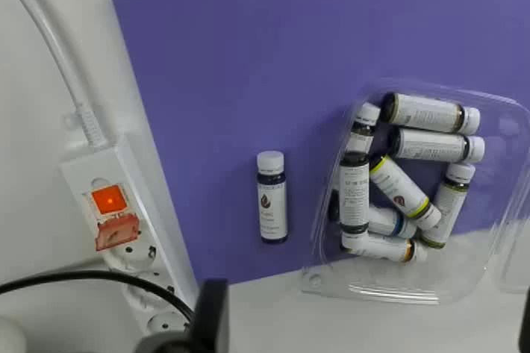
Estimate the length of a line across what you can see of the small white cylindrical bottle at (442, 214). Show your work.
Actual span ≈ 7.7 cm
Edges: (430, 246), (463, 164)
Span in the image = √((463 − 430)² + (246 − 164)²) = 88 px
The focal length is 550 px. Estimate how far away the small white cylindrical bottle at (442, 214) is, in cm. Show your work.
Depth = focal length × actual span ÷ span in the image = 550 × 7.7 ÷ 88 = 48.1 cm
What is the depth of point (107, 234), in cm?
42.6
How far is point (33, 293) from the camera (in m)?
0.494
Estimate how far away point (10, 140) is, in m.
0.428
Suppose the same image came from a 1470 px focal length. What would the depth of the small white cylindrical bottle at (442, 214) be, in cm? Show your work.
Depth = focal length × actual span ÷ span in the image = 1470 × 7.7 ÷ 88 = 128.6 cm
